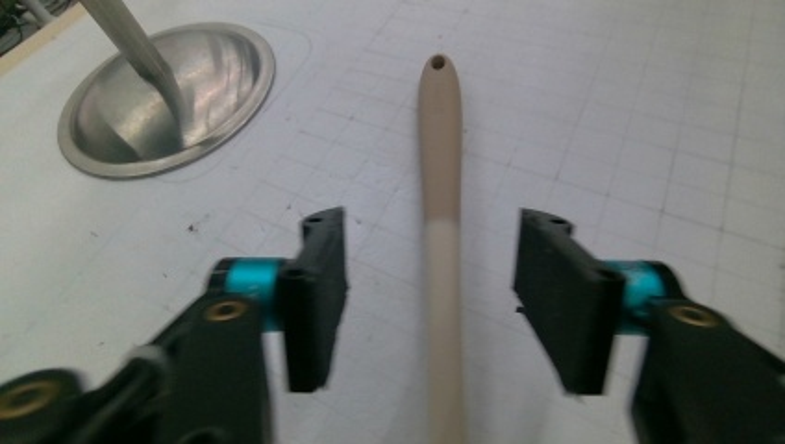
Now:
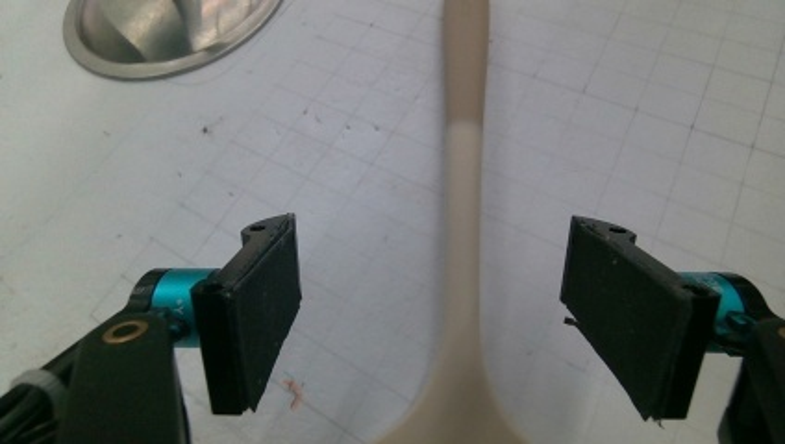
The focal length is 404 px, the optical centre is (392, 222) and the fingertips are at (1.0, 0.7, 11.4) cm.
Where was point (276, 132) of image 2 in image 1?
[261, 228]
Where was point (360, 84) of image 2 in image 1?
[341, 177]
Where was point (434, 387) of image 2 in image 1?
out of view
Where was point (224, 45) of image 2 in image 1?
[213, 141]
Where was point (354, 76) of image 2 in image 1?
[336, 170]
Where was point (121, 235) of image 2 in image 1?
[104, 343]
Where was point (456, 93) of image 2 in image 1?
[433, 184]
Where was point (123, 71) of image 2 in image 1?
[113, 170]
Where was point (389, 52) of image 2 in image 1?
[369, 145]
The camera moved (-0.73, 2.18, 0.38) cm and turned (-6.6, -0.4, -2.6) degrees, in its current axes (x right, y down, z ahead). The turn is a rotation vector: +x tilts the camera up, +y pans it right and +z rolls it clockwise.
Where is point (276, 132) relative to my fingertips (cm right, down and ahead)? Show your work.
Same point in image 1: (261, 228)
Lens distortion: small
With the camera's turn undone = (261, 228) rotated by (6.6, 0.4, 2.6) degrees = (264, 175)
Parallax in y = 175 - 132 = 43 px
Pixels from centre = 175 - 222 = -47 px
Depth = (focal length * move down - pixels from centre * move ahead) / parallax = (404 * 2.18 - (-47) * 0.38) / 43 = (880.72 - (-17.86)) / 43 = 898.58 / 43 = 20.9 cm
Right of the camera = (x - centre x) * depth / focal length = (276 - 392) * 20.9 / 404 = -6.0 cm
Down from the camera = (y - centre y) * depth / focal length = (132 - 222) * 20.9 / 404 = -4.7 cm
Offset = (right, down, depth) - fingertips = (-6.0, -4.7, 20.9) - (1.0, 0.7, 11.4) = (-7.0, -5.4, 9.5) cm
Would closing now pinch that exact spot? no
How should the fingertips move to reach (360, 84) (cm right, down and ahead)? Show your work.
Same point in image 1: (341, 177)
Lens distortion: small
With the camera's turn undone = (341, 177) rotated by (6.6, 0.4, 2.6) degrees = (346, 127)
Parallax in y = 127 - 84 = 43 px
Pixels from centre = 127 - 222 = -95 px
Depth = (focal length * move down - pixels from centre * move ahead) / parallax = (404 * 2.18 - (-95) * 0.38) / 43 = (880.72 - (-36.1)) / 43 = 916.82 / 43 = 21.3 cm
Right of the camera = (x - centre x) * depth / focal length = (360 - 392) * 21.3 / 404 = -1.7 cm
Down from the camera = (y - centre y) * depth / focal length = (84 - 222) * 21.3 / 404 = -7.3 cm
Offset = (right, down, depth) - fingertips = (-1.7, -7.3, 21.3) - (1.0, 0.7, 11.4) = (-2.7, -8.0, 9.9) cm
Would closing now pinch that exact spot? no
